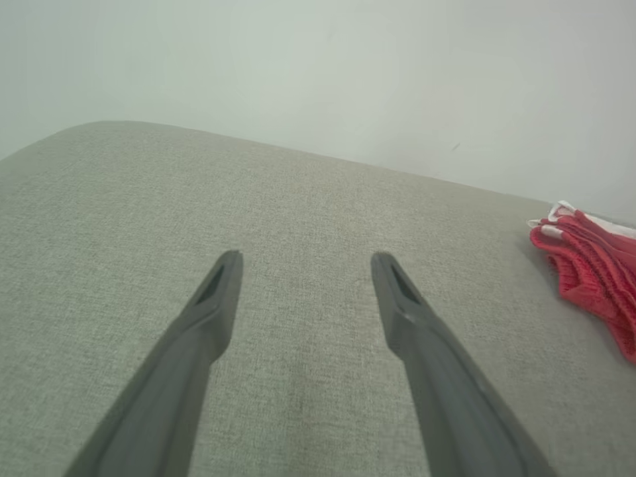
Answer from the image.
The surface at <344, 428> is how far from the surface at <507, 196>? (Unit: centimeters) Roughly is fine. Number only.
39
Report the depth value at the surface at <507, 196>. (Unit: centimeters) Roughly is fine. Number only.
43
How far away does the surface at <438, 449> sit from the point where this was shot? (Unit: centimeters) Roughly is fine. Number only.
6
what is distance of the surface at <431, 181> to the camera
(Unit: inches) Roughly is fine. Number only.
16
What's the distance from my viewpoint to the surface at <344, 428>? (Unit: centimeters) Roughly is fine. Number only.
15
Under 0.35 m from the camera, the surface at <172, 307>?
Yep
